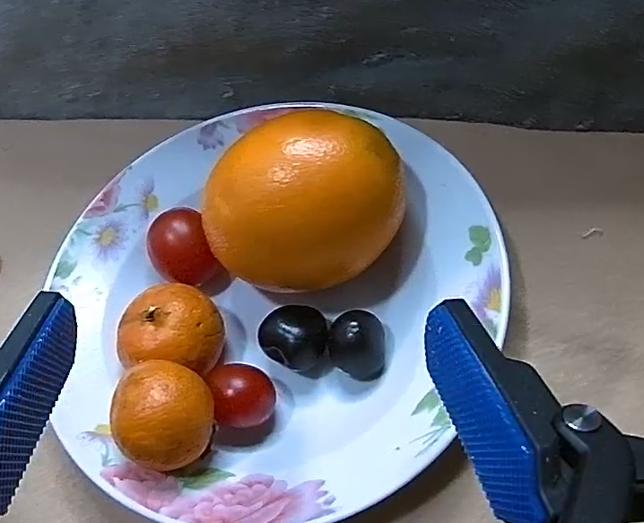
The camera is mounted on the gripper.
> What's the depth of point (587, 231) in this frame? Give it in centimeters.
21.0 cm
> What's the depth of point (341, 88) in this frame? Give it in centimeters.
25.2 cm
> What's the depth of point (366, 102) in this frame? Give it in centimeters.
25.7 cm
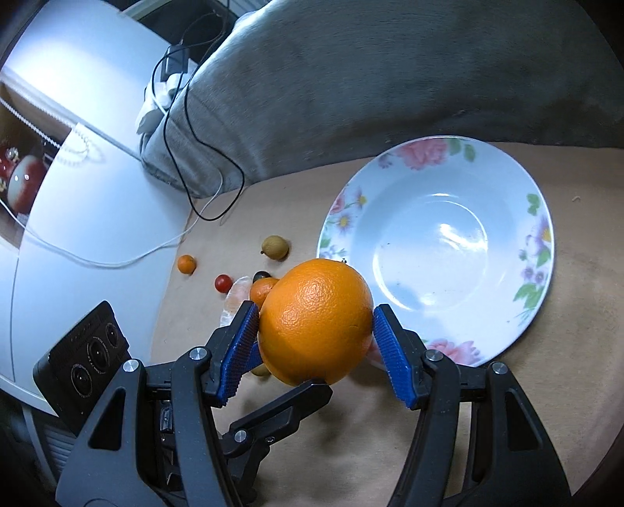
> What's the depth of point (341, 101) in this frame? Give it in centimeters.
18.5 cm
> What's the depth of point (403, 244) in this frame? Give it in centimeters.
18.3 cm
> What's the depth of point (371, 259) in this frame? Give it in centimeters.
19.3 cm
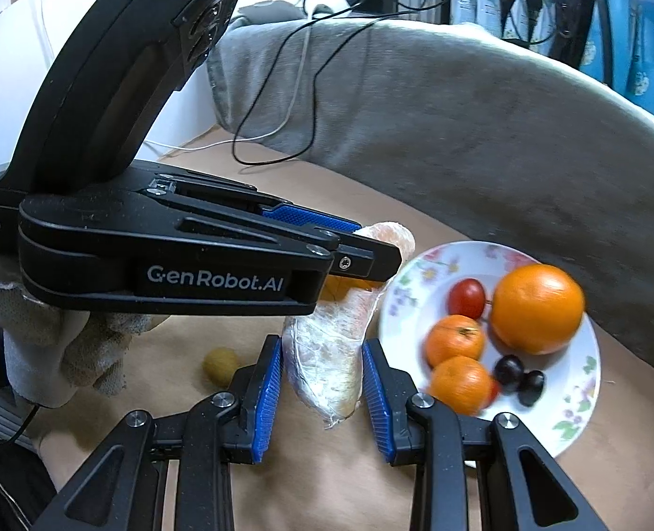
> What's the depth of point (354, 313) in this frame? Give it in centimeters.
12.4 cm
> What's the depth of point (404, 43) in this frame? Give it in centimeters.
19.0 cm
> What's the depth of point (221, 351) in this frame? Give it in centimeters.
17.9 cm
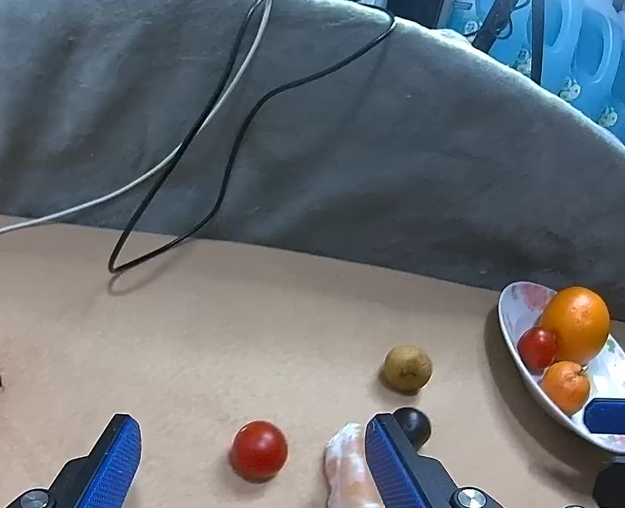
> What's the depth of point (558, 110) in this frame? Give it in centimeters.
25.9 cm
> What's the depth of point (469, 157) in this frame? Give it in centimeters.
27.8 cm
> What's the depth of point (51, 166) in this frame? Give it in centimeters.
23.9 cm
